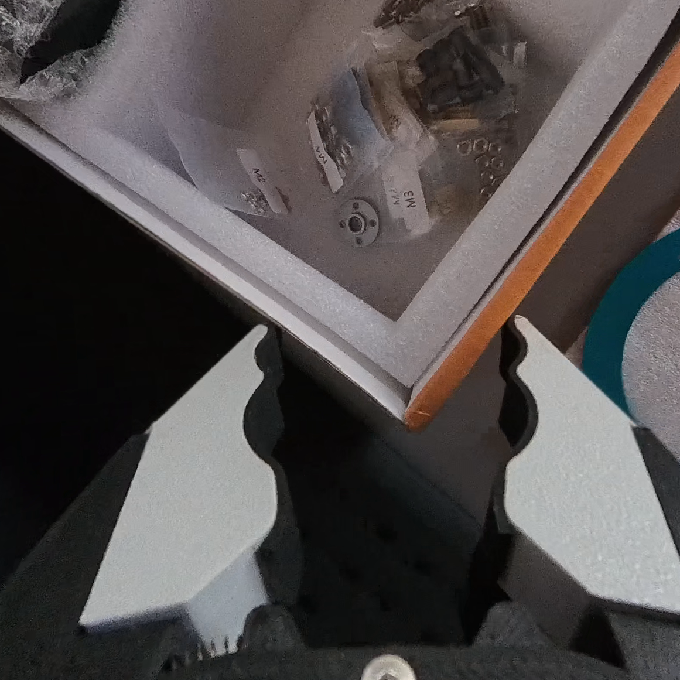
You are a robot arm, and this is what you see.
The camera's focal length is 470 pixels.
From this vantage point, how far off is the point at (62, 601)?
Depth: 0.066 meters.

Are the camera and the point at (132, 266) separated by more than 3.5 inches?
Yes

